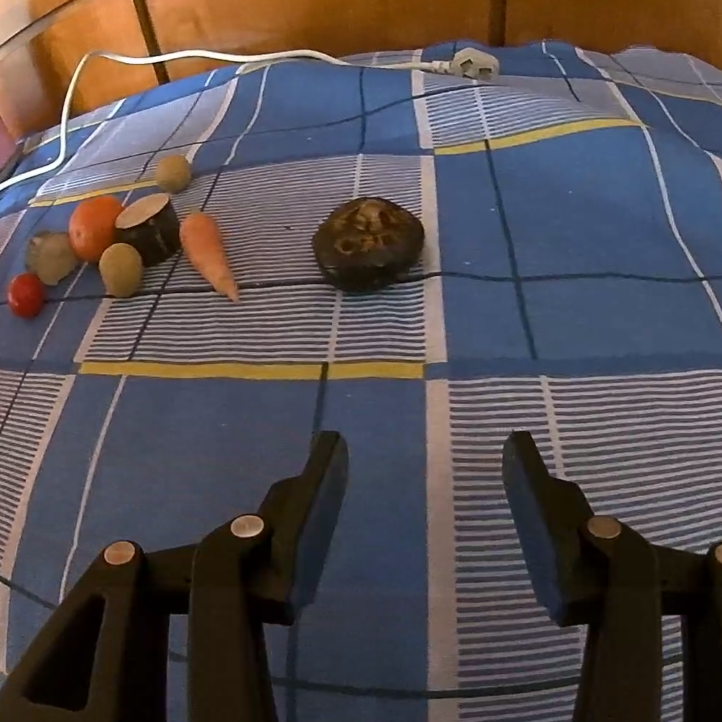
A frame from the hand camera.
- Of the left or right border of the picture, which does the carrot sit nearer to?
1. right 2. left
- 2.
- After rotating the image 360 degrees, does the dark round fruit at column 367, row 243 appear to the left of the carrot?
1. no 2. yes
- 1.
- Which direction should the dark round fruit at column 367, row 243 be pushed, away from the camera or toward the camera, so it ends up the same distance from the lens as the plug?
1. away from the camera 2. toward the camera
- 1.
